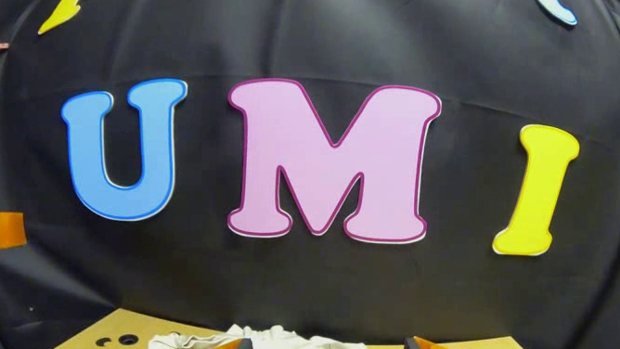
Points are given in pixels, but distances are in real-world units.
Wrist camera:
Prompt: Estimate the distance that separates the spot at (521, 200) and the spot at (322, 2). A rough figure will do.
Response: 22 inches

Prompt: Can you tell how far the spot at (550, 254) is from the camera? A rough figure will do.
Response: 19 inches

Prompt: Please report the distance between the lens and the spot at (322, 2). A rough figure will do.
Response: 17 inches

